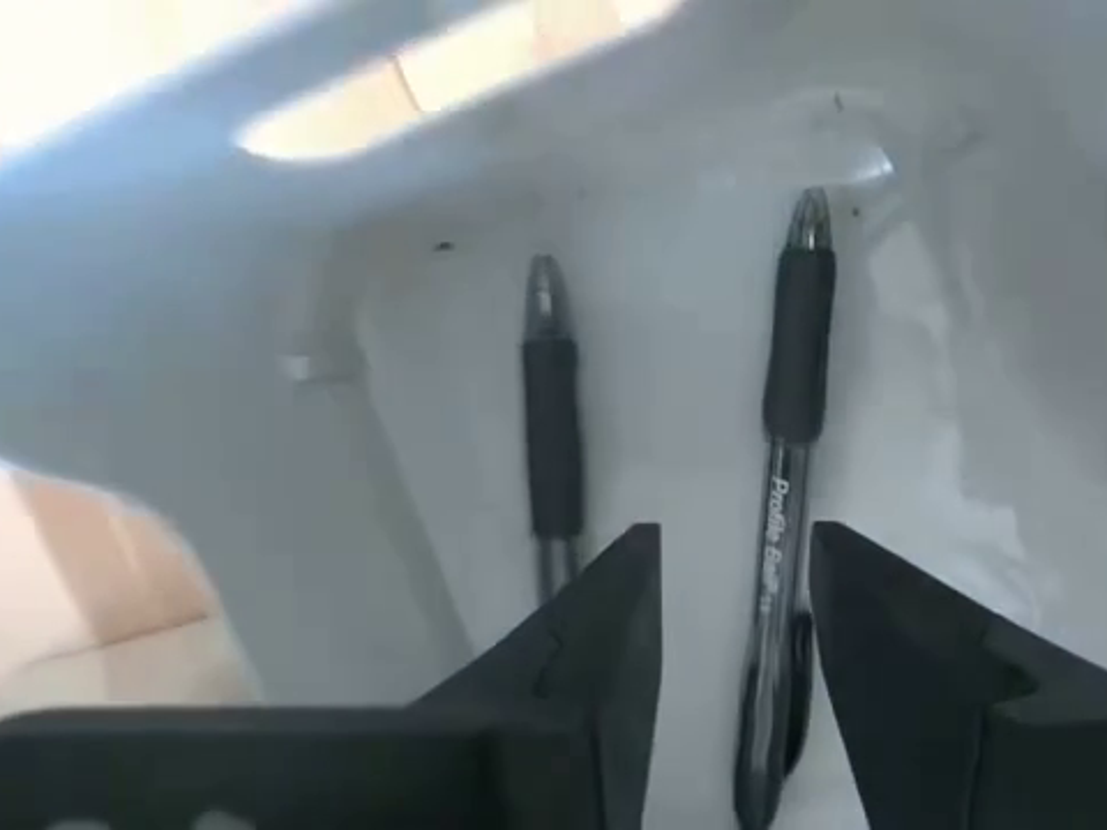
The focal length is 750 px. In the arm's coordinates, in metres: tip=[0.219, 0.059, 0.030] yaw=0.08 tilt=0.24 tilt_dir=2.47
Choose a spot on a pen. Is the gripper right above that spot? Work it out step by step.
Pen: pixel (778, 669)
Going straight down, the gripper lands at: (753, 469)
Gap right in the picture ≈ 0.007 m
Gap up in the picture ≈ -0.041 m
Picture right, in the arm's axes = (cos(yaw), sin(yaw)) = (cos(0.08), sin(0.08)) = (0.997, 0.080)
Picture up, in the arm's axes = (-sin(yaw), cos(yaw)) = (-0.080, 0.997)
Move = gap right × picture right + gap up × picture up = 0.007 × (0.997, 0.080) + (-0.041) × (-0.080, 0.997) = (0.010, -0.040) m
New position = tip + move = (0.219, 0.059) + (0.010, -0.040) = (0.229, 0.019) m
Length of the move = √(0.010² + (-0.040)²) = 0.041 m
Lined up (within 0.02 m)? 0.041 ≥ 0.02, so no
